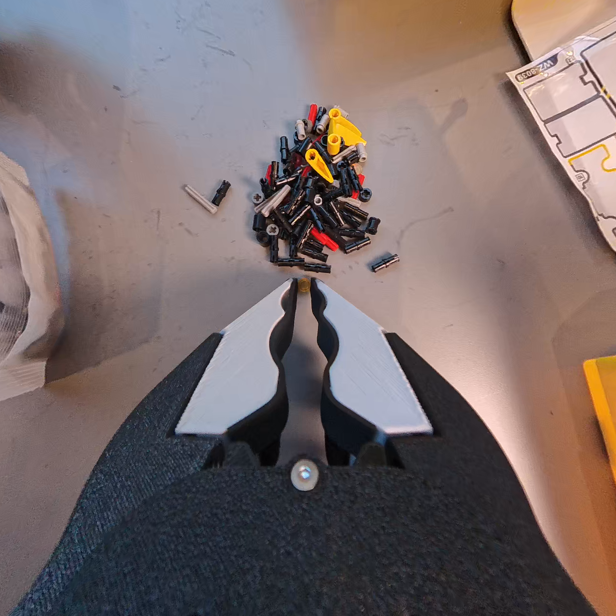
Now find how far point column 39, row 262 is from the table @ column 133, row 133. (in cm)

About 10.2 cm.

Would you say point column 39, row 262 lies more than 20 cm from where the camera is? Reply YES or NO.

NO

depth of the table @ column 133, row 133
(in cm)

I'd say 16.8 cm.

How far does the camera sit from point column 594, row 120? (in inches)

Around 6.1 in.

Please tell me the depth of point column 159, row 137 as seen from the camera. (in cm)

Close to 16.8 cm.

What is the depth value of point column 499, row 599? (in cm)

Around 3.8 cm.

